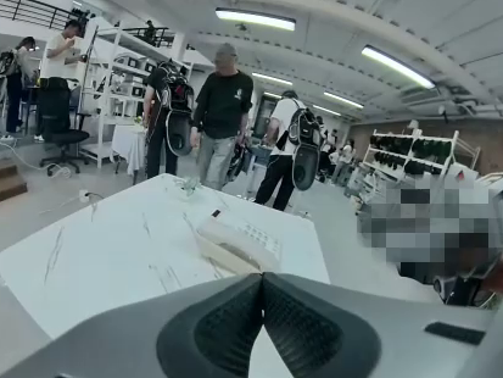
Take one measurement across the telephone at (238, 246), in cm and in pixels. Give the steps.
Real size: about 20.0 cm
Edge pixels: (200, 225), (278, 268)
Apparent size = sqrt((278 - 200)^2 + (268 - 225)^2) = 89 px
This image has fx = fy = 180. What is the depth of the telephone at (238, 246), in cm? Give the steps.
Depth = focal length * real size / apparent size = 180 * 20.0 / 89 = 40.4 cm
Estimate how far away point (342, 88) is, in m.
4.42
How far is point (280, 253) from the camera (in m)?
0.49
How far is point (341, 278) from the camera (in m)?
1.54
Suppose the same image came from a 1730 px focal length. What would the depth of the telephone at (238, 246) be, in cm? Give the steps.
Depth = focal length * real size / apparent size = 1730 * 20.0 / 89 = 388.8 cm
